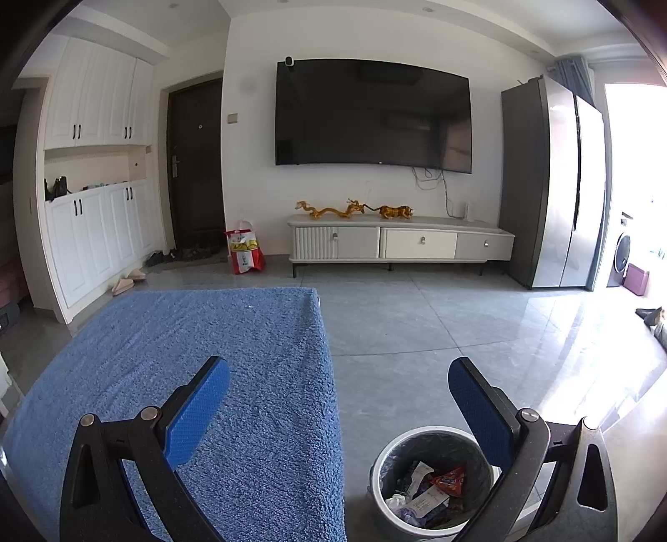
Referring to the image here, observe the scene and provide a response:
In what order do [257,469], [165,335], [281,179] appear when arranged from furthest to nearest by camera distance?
[281,179] → [165,335] → [257,469]

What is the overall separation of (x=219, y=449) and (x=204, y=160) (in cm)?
285.6

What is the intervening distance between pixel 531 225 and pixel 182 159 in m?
3.41

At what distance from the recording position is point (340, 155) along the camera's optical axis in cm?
171.3

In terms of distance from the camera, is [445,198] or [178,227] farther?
[178,227]

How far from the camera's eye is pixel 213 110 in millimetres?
2032

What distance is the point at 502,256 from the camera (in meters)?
1.79

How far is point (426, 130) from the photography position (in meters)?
1.63

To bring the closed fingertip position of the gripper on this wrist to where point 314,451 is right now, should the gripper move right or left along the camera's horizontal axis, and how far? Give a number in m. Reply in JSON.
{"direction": "left", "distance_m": 0.026}

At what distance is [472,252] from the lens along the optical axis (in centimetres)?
178.3

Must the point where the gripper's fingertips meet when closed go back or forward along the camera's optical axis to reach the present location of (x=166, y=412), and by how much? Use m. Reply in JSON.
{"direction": "back", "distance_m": 0.065}

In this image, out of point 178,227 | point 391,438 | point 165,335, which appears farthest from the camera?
point 178,227

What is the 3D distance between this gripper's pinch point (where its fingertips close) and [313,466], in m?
0.16

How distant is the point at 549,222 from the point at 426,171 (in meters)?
1.05

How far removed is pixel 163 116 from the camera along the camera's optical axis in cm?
190.3

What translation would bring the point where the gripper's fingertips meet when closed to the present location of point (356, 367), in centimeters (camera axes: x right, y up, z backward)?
(7.1, -29.2, -85.7)

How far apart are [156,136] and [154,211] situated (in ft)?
2.83

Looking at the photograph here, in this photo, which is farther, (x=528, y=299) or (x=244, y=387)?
(x=528, y=299)

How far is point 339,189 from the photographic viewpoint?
1.85 metres

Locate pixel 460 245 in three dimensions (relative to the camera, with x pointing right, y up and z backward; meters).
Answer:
(0.916, 0.290, -1.761)

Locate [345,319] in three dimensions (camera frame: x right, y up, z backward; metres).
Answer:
(0.038, -0.179, -1.314)

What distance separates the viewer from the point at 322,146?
1.68 meters

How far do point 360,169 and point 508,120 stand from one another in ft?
4.72

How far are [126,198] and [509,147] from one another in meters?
3.57

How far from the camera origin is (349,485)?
532 mm

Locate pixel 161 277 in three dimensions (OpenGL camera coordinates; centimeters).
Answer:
(-155.8, 5.9, -189.1)
